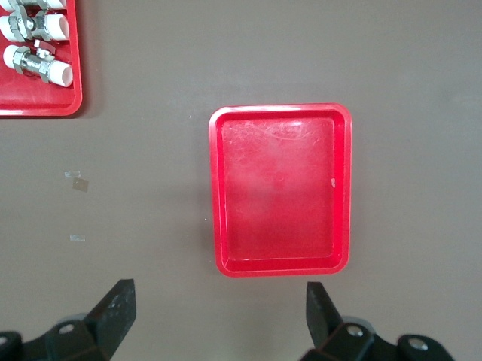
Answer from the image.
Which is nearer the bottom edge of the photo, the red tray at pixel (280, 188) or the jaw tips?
the jaw tips
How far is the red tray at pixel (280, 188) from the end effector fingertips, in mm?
about 433 millimeters
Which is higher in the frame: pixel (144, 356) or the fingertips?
the fingertips
